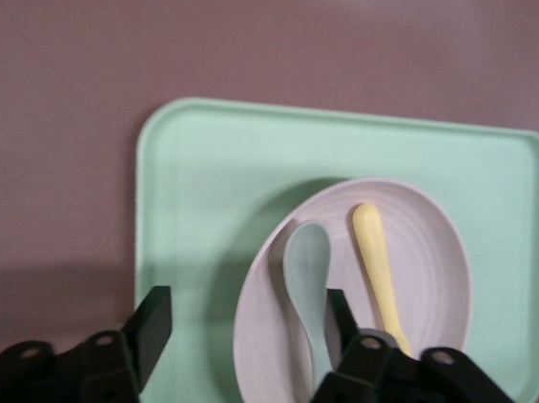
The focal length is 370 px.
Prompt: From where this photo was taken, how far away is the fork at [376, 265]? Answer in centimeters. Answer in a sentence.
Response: It's 26 centimetres away.

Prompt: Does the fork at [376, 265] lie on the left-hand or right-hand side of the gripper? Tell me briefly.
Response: Easy: right.

